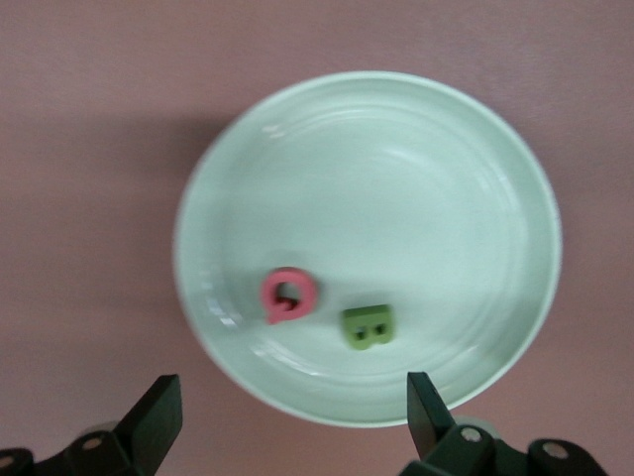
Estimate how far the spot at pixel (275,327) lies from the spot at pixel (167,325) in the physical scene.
72 millimeters

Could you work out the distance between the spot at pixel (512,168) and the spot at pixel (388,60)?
82 millimeters

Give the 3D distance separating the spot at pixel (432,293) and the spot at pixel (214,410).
168 millimeters

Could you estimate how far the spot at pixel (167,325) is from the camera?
246 millimeters

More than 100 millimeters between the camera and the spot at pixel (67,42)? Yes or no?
yes

